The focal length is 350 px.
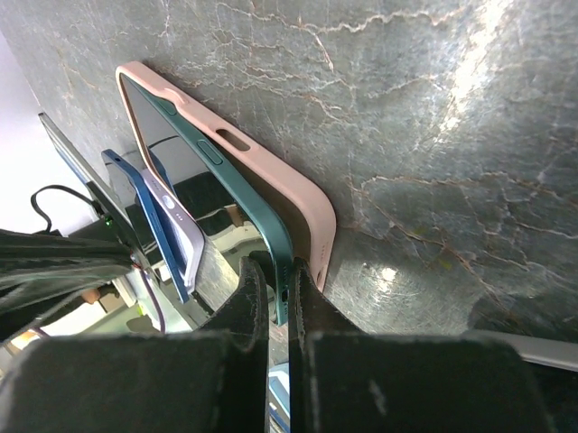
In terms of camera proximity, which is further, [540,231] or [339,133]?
[339,133]

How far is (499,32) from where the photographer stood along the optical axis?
0.063 metres

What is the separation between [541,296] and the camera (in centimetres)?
8.3

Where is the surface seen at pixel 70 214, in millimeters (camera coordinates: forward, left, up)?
(778, 480, 7)

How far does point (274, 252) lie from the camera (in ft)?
0.377

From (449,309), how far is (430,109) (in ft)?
0.204

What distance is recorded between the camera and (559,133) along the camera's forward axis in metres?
0.064

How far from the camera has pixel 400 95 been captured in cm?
8.4

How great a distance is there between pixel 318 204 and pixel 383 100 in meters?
0.043

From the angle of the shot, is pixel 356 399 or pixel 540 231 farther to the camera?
pixel 540 231

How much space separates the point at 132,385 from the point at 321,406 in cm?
1.7

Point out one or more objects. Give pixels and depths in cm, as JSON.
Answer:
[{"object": "pink phone case", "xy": [289, 184], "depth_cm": 12.3}]

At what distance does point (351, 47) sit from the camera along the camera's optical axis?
0.288 ft

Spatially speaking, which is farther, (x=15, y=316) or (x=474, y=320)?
(x=15, y=316)

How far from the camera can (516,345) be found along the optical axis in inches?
3.37

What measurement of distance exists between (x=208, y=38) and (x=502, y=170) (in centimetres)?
11.0

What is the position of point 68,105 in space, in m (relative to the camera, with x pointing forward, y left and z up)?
(0.393, 0.246, 0.126)

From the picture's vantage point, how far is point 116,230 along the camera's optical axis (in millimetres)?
489
